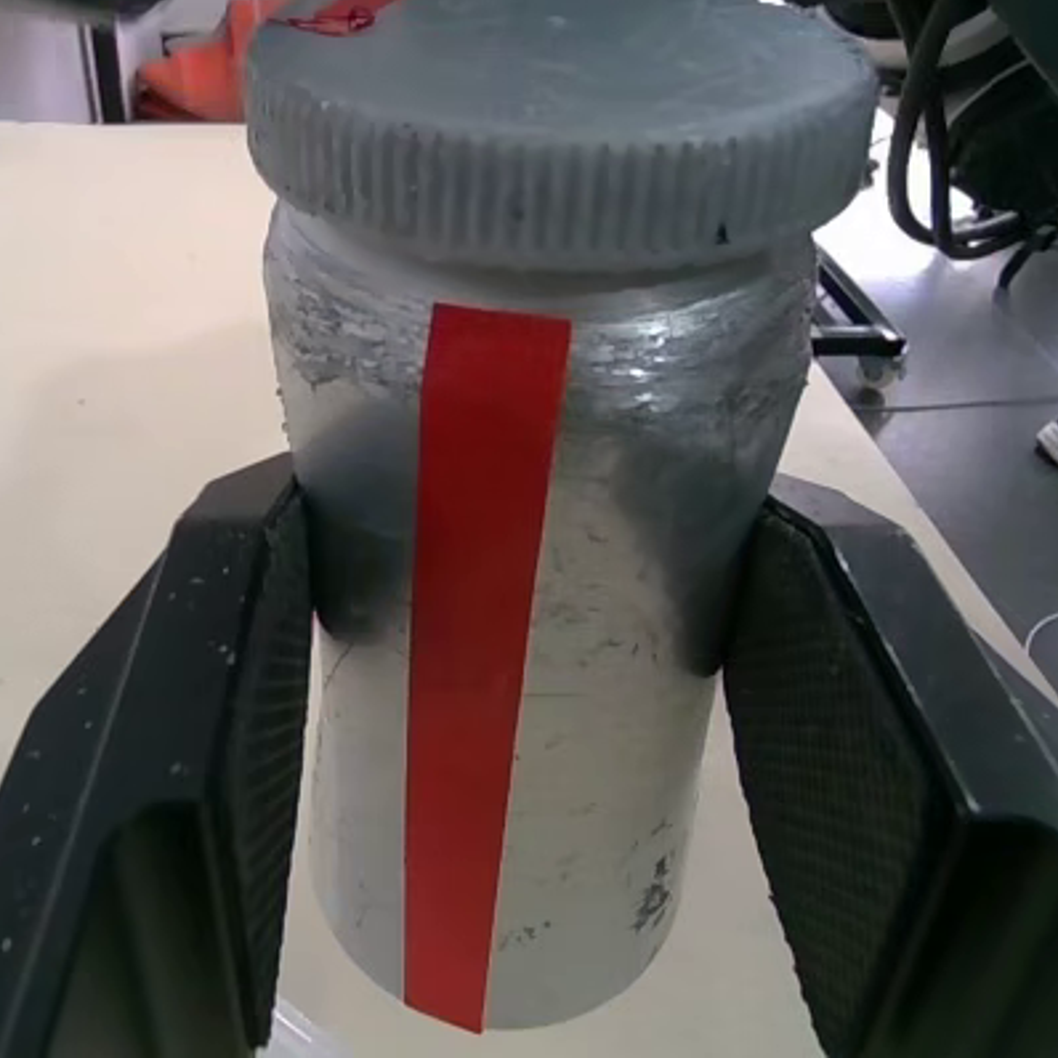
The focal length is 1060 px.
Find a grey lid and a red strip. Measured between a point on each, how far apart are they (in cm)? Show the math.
Grey lid: pixel (519, 115), depth ≈ 6.3 cm
Red strip: pixel (495, 365), depth ≈ 6.9 cm
Difference in the image plane ≈ 1.5 cm
Depth difference = 6.9 - 6.3 = 0.6 cm
Total distance = sqrt(difference in the image plane^2 + depth difference^2) = sqrt(1.5^2 + 0.6^2) = 1.6 cm
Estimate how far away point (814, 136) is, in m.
0.066
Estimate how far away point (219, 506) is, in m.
0.083
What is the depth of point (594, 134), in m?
0.061
